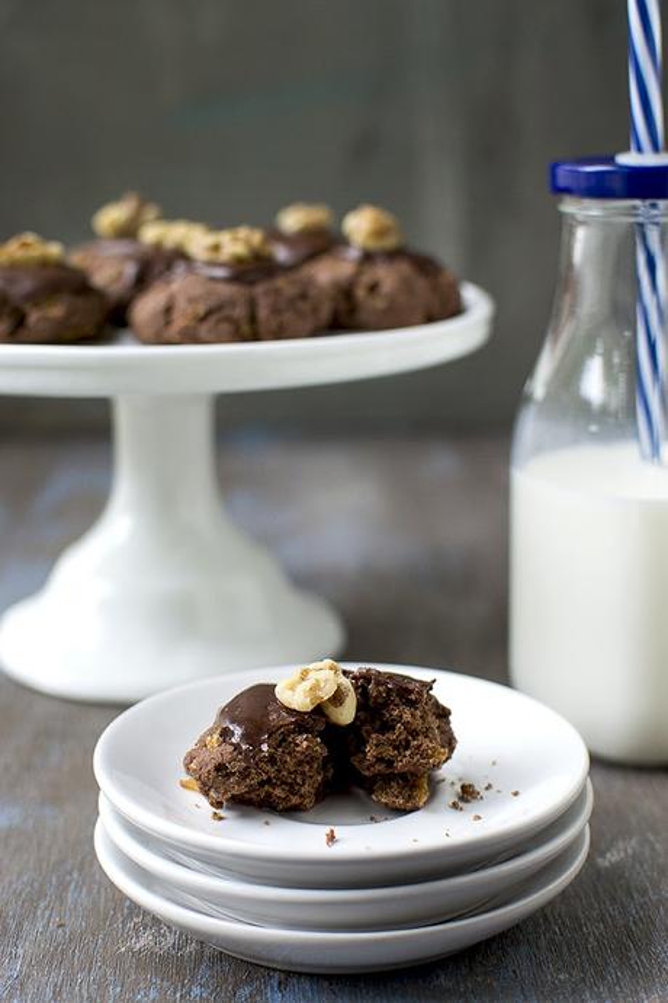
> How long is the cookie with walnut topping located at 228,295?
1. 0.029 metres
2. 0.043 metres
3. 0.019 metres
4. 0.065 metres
4.
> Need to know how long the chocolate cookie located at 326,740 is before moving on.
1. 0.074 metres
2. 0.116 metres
1.
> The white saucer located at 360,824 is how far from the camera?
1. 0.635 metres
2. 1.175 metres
1.
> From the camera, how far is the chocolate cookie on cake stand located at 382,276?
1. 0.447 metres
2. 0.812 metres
2.
